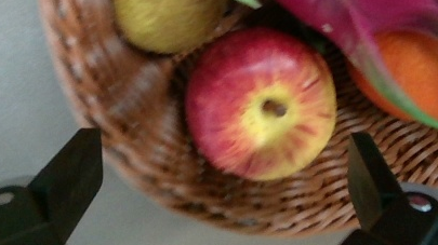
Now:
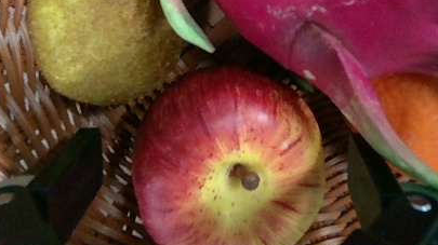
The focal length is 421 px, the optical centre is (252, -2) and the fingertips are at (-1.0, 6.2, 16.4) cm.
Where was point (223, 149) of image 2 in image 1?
[260, 85]
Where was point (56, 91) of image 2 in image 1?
[130, 40]
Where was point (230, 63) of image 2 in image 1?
[262, 24]
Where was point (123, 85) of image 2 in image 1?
[182, 37]
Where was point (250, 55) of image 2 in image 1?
[278, 19]
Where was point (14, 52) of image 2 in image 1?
[100, 9]
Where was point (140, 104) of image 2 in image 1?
[190, 54]
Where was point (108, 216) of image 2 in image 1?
[167, 136]
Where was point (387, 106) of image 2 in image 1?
[384, 59]
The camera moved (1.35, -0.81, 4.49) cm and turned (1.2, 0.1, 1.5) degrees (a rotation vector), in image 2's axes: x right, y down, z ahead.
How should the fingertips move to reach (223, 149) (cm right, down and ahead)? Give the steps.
Match in image 1: (260, 85)
Lens distortion: small
With the camera's turn undone = (260, 85) rotated by (-1.2, -0.1, -1.5) degrees = (262, 94)
Parallax in y = 94 - 149 = -55 px
Pixels from centre = 94 - (-2) = 96 px
Depth = (focal length × move down - pixels from centre × move ahead) / parallax = (421 × (-0.81) - 96 × 4.49) / (-55) = (-341.01 - 431.04) / (-55) = -772.05 / (-55) = 14.0 cm
Right of the camera = (x - centre x) × depth / focal length = (223 - 252) × 14.0 / 421 = -1.0 cm
Down from the camera = (y - centre y) × depth / focal length = (149 - (-2)) × 14.0 / 421 = 5.0 cm
Offset = (right, down, depth) - fingertips = (-1.0, 5.0, 14.0) - (-1.0, 6.2, 16.4) = (0.0, -1.2, -2.4) cm
Between the fingers? maybe
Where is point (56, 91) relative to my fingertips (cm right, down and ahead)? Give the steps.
Match in image 1: (130, 40)
Lens distortion: small
With the camera's turn undone = (130, 40) rotated by (-1.2, -0.1, -1.5) degrees = (130, 52)
Parallax in x = 130 - 56 = 74 px
Pixels from centre = 130 - 252 = -122 px
Depth = (focal length × move right - pixels from centre × move ahead) / parallax = (421 × 1.35 - (-122) × 4.49) / 74 = (568.35 - (-547.78)) / 74 = 1116.13 / 74 = 15.1 cm
Right of the camera = (x - centre x) × depth / focal length = (56 - 252) × 15.1 / 421 = -7.0 cm
Down from the camera = (y - centre y) × depth / focal length = (91 - (-2)) × 15.1 / 421 = 3.3 cm
Offset = (right, down, depth) - fingertips = (-7.0, 3.3, 15.1) - (-1.0, 6.2, 16.4) = (-6.0, -2.9, -1.3) cm
Between the fingers? no
